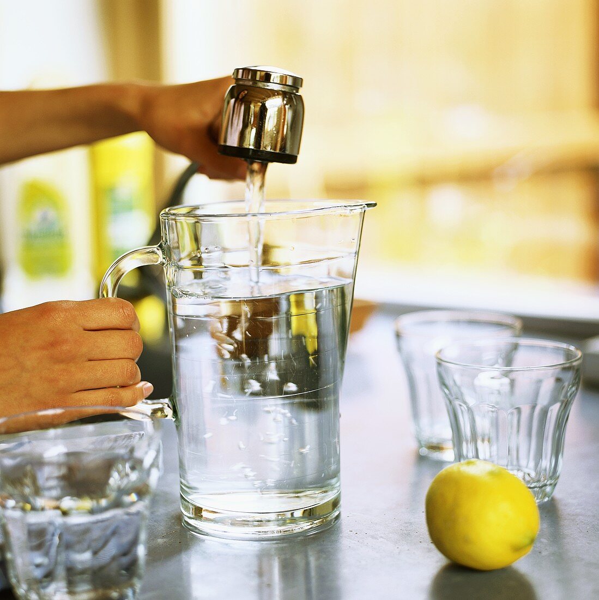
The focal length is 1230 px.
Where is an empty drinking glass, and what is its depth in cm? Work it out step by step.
Position in the image: (512, 404)
Edge pixels: (479, 341), (554, 488)
Size in pixels = sqrt((554 - 479)**2 + (488 - 341)**2) = 165 px
True size ~ 10.4 cm
Distance from the camera = focal length * true size / size in pixels = 1230 * 10.4 / 165 = 77.5 cm
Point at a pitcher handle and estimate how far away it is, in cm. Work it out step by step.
Position in the image: (111, 292)
Edge pixels: (127, 252), (155, 416)
Size in pixels = sqrt((155 - 127)**2 + (416 - 252)**2) = 166 px
True size ~ 9.7 cm
Distance from the camera = focal length * true size / size in pixels = 1230 * 9.7 / 166 = 71.9 cm
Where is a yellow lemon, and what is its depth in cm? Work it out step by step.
Position in the image: (481, 515)
Edge pixels: (432, 481), (531, 547)
Size in pixels = sqrt((531 - 432)**2 + (547 - 481)**2) = 119 px
True size ~ 6.3 cm
Distance from the camera = focal length * true size / size in pixels = 1230 * 6.3 / 119 = 65.1 cm
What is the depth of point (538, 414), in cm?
76.6
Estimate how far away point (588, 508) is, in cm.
76.0
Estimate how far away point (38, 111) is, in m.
1.004
